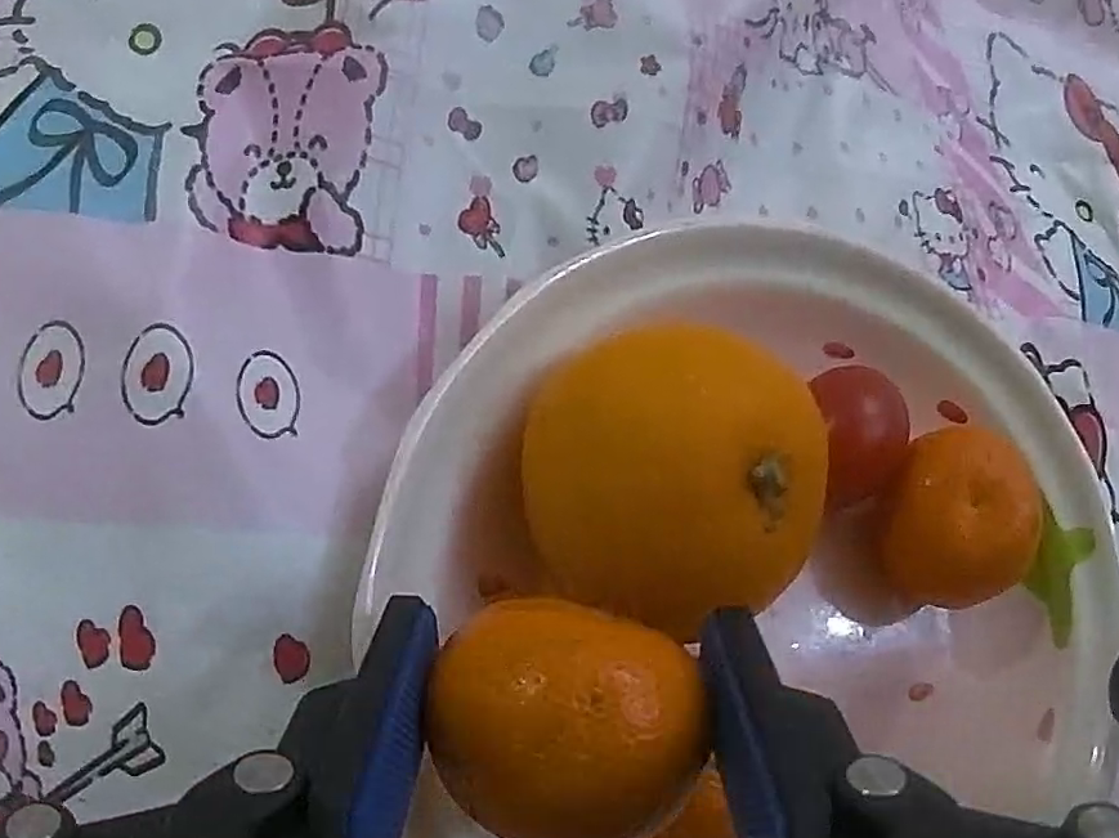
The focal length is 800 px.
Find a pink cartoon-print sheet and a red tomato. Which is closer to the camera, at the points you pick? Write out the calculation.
Pink cartoon-print sheet: pixel (106, 36), depth ≈ 15.0 cm
Red tomato: pixel (864, 408), depth ≈ 17.4 cm
Depths: 15.0 < 17.4
Closer to the camera: pink cartoon-print sheet
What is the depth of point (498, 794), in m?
0.10
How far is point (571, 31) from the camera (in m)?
0.19
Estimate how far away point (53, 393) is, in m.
0.13
